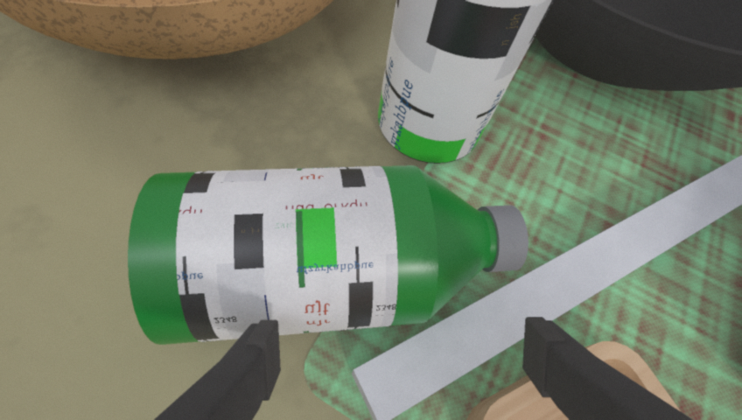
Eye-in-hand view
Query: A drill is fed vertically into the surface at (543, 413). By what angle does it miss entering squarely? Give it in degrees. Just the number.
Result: 0
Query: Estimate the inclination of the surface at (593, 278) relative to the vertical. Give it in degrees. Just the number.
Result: 90
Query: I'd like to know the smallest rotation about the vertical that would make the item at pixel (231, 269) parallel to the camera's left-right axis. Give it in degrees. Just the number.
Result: 6
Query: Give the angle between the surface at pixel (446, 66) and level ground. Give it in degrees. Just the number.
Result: 90
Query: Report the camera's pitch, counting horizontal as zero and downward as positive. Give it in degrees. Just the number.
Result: 61
